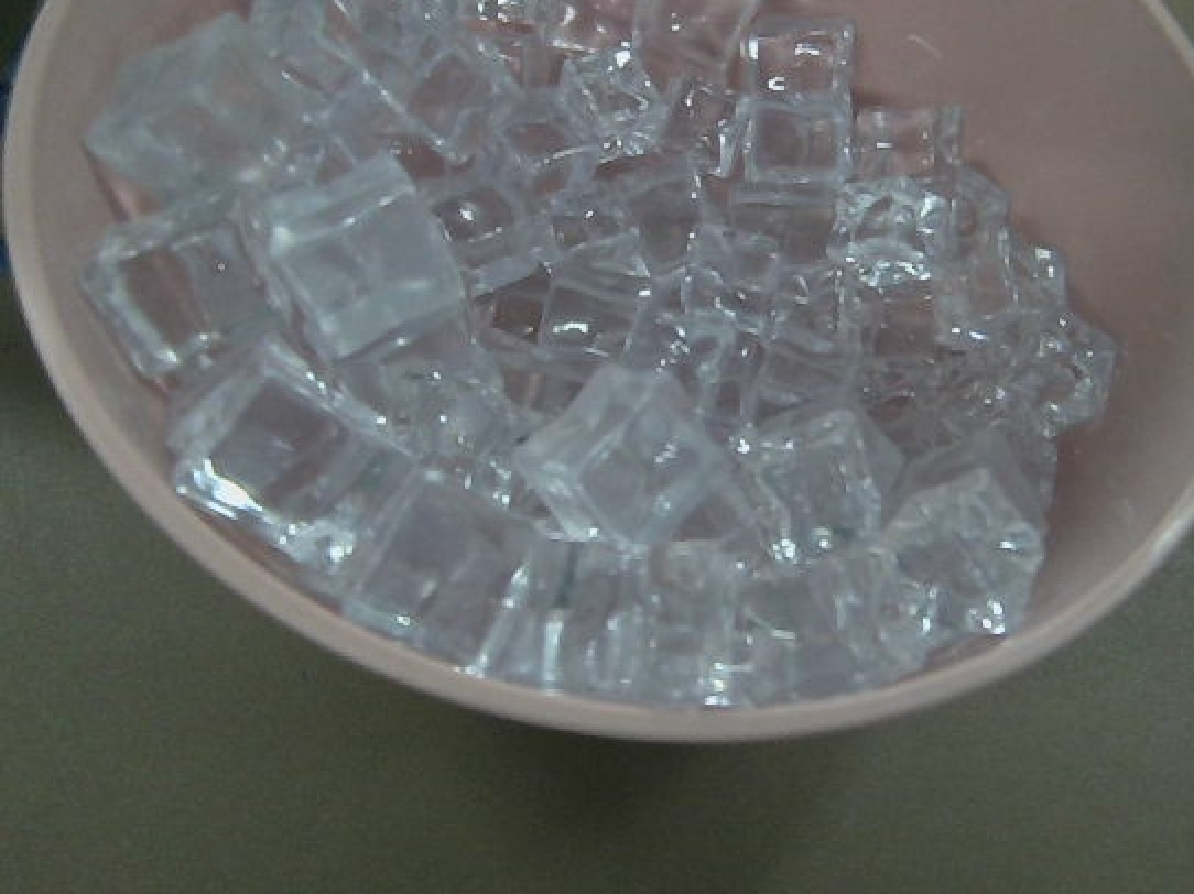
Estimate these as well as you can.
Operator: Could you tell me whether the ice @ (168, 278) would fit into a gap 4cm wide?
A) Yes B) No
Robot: A
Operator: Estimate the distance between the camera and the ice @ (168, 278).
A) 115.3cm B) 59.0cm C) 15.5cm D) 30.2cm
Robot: C
